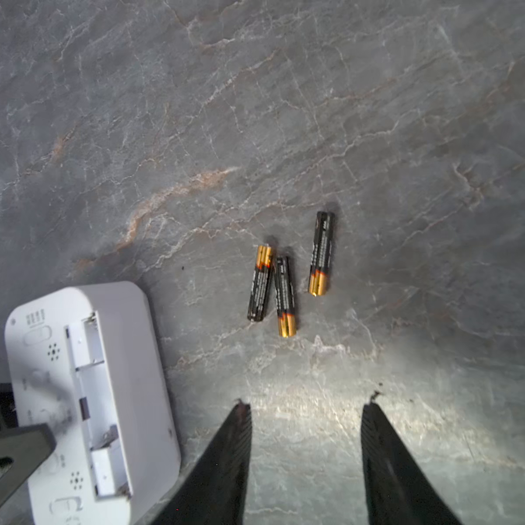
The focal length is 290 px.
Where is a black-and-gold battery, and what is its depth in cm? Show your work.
Pixel: (261, 278)
Opposite edges: (254, 320), (266, 246)
Apparent size = sqrt((266 - 254)**2 + (320 - 246)**2) = 75 px
True size ~ 4.2 cm
Distance = focal length * true size / apparent size = 290 * 4.2 / 75 = 16.2 cm
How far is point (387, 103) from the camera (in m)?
0.16
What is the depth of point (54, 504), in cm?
18.0
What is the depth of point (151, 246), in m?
0.22
